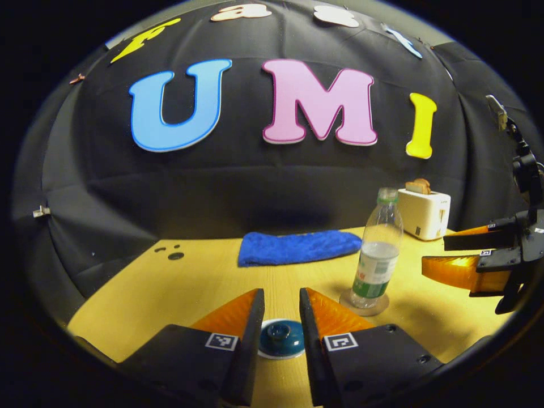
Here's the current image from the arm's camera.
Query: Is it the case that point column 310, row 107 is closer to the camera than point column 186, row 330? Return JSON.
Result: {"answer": false}
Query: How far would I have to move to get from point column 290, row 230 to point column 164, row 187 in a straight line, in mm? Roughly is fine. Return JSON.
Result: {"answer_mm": 426}
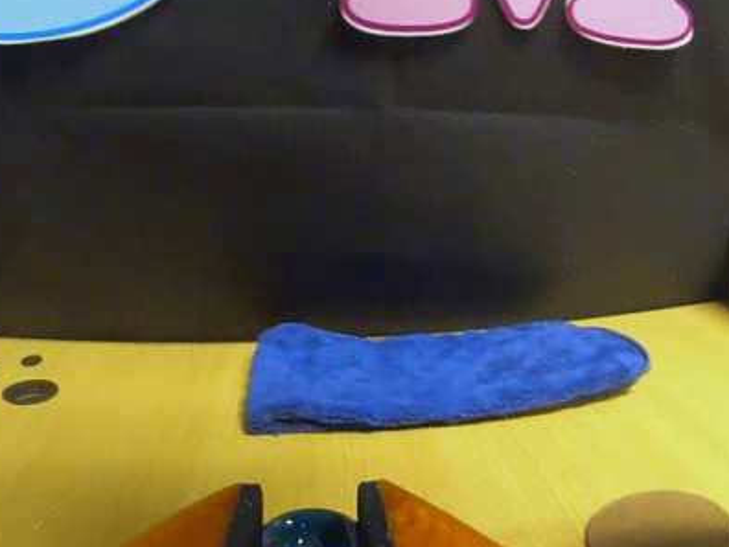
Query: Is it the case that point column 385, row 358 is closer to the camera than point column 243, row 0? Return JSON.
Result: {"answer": false}
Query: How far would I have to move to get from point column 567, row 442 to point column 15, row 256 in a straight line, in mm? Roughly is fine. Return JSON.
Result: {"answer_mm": 524}
